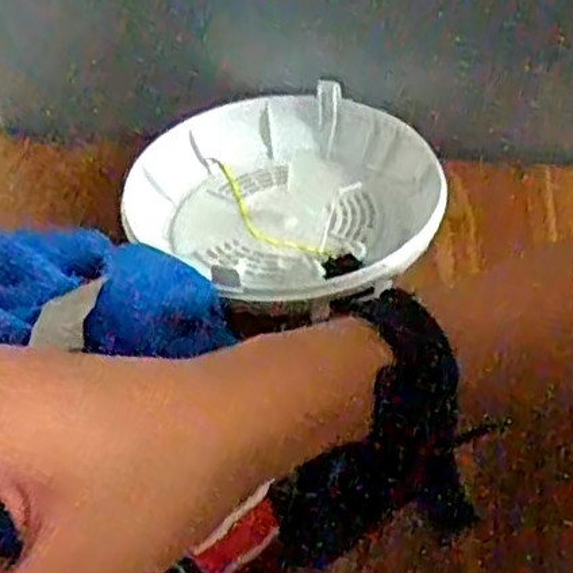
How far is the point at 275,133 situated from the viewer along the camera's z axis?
2.021 feet

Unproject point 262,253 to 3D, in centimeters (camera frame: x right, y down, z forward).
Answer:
(-1.5, -2.1, 52.7)

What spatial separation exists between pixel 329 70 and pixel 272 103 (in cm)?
5.3

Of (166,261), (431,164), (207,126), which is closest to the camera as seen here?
(166,261)

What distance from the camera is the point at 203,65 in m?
0.64

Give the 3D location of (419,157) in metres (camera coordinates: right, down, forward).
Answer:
(0.088, -0.086, 0.548)

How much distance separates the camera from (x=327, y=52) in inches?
22.14

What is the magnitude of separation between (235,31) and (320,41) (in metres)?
0.07

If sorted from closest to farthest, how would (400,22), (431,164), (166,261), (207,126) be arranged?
(166,261) → (400,22) → (431,164) → (207,126)

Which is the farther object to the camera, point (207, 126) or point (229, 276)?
point (207, 126)

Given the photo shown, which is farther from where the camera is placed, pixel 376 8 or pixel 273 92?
pixel 273 92

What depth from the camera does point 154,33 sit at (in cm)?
62.2

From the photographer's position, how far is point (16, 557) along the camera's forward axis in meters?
0.22

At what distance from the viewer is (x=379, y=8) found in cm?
48.7

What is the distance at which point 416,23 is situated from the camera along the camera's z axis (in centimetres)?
48.1

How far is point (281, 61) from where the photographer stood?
1.957 feet

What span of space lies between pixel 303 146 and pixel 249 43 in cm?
8.5

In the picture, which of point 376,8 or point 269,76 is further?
point 269,76

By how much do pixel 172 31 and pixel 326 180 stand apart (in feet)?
0.52

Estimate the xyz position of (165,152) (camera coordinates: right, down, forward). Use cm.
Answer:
(-8.5, -9.5, 58.4)

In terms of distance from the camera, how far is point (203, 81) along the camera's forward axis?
0.65m

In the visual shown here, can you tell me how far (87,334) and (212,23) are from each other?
0.30 meters

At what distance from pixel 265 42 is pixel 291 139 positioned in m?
0.07
